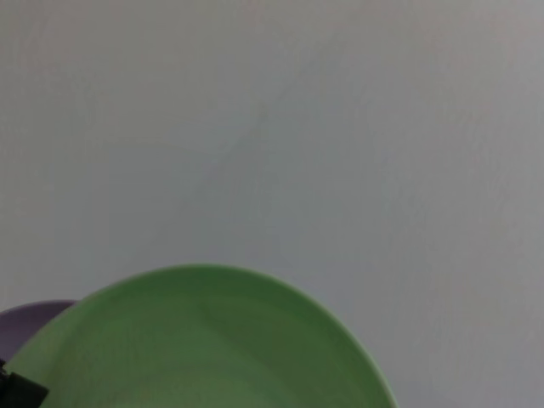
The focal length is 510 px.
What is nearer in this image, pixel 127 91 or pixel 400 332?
pixel 400 332

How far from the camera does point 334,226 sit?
58.9 centimetres

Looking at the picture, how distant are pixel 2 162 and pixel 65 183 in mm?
80

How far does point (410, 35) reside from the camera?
0.657 metres

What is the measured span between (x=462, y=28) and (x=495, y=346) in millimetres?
388

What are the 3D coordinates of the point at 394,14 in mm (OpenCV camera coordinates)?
(150, -245, 666)

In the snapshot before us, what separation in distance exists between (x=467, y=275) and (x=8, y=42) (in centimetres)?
62.1

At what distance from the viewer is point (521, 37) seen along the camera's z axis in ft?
2.115

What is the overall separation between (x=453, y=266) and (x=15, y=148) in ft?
1.721

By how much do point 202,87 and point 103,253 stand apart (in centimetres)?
23.5

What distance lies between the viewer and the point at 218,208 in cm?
60.1

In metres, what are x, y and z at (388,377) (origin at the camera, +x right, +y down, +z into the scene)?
(0.110, 0.173, 0.519)

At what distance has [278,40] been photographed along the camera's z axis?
0.664 metres

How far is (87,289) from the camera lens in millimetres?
569

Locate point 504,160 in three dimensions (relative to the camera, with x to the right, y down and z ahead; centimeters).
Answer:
(26.2, -5.2, 60.1)

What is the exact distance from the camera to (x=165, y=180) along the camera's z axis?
24.07 inches

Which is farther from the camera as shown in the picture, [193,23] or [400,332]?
[193,23]

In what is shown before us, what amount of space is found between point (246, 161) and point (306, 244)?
0.414 ft

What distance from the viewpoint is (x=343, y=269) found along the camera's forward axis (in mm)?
568

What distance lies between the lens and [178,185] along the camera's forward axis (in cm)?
60.9
